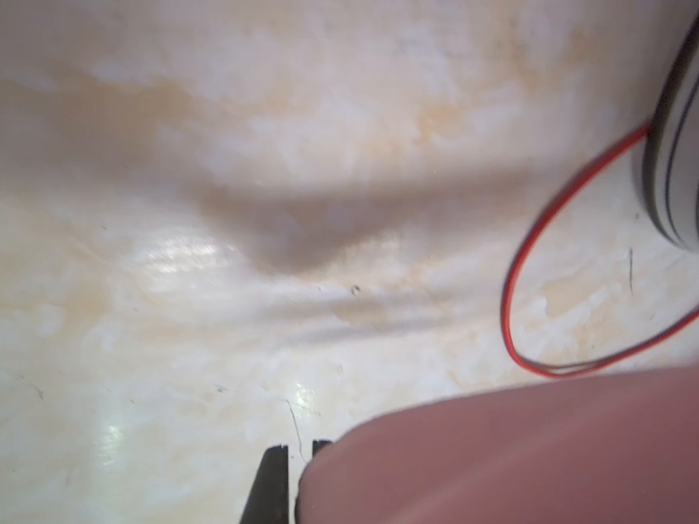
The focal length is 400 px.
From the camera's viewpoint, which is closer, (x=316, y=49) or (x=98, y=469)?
(x=316, y=49)

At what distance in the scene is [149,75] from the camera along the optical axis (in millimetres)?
94

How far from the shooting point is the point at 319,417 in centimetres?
19.1

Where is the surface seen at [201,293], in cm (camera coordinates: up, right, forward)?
(-1.0, -5.1, 13.1)

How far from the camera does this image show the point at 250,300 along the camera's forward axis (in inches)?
5.55

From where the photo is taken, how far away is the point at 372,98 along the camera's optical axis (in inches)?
4.77

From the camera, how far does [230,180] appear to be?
116 mm

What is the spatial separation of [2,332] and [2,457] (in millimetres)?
56

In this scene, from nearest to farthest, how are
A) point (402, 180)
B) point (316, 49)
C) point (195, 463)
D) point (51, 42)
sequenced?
point (51, 42)
point (316, 49)
point (402, 180)
point (195, 463)

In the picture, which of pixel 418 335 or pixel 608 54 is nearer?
pixel 608 54

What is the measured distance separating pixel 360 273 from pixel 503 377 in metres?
0.122

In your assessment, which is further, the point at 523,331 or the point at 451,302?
the point at 523,331

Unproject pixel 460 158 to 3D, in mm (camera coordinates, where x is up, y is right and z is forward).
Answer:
(35, 38, 146)

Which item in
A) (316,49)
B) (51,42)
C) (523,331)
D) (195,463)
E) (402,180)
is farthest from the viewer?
(523,331)

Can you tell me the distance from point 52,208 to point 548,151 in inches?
6.69

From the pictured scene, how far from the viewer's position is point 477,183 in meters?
0.155

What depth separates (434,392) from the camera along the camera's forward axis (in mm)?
215

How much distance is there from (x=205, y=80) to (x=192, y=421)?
0.413ft

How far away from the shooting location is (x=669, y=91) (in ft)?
0.530

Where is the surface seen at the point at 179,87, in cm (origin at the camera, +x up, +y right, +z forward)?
(4.3, -4.5, 9.8)

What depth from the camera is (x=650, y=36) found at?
0.153m

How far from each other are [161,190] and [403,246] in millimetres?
90

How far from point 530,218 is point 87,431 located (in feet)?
0.633
